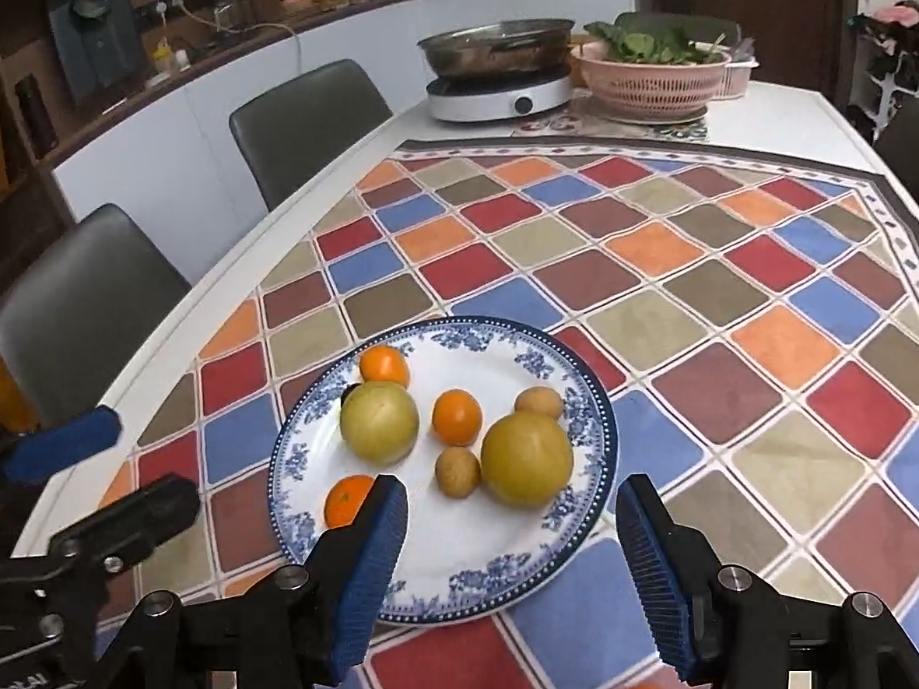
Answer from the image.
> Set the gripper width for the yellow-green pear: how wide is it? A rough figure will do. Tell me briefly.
Around 5 centimetres across.
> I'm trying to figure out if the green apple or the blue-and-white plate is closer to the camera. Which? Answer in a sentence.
The blue-and-white plate is closer.
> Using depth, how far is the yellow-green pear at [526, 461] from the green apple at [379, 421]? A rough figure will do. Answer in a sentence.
That's roughly 9 centimetres.
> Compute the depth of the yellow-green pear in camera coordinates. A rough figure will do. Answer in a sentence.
The depth is 23 centimetres.
